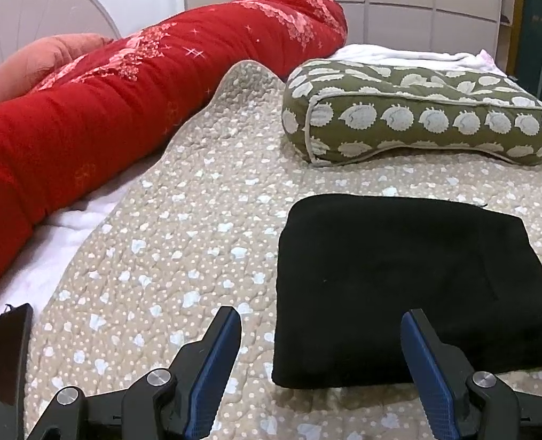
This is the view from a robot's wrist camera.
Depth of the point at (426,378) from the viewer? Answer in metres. 0.080 m
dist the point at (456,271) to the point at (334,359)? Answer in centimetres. 11.0 cm
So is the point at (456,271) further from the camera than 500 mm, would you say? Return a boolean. False
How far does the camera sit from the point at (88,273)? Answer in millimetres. 303 mm
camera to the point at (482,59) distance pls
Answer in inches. 40.0 in
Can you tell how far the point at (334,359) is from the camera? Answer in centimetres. 17.0 cm
